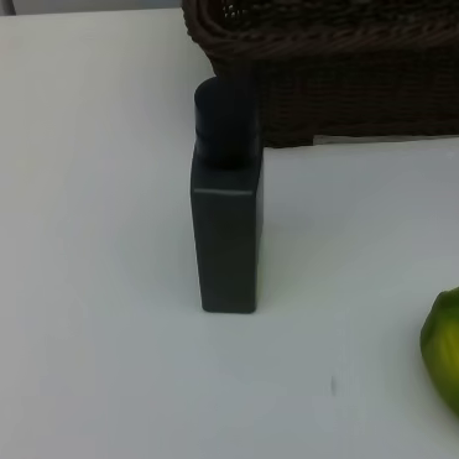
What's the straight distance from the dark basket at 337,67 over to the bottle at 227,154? About 160 mm
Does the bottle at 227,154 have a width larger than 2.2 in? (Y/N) N
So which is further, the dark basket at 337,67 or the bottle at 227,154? The dark basket
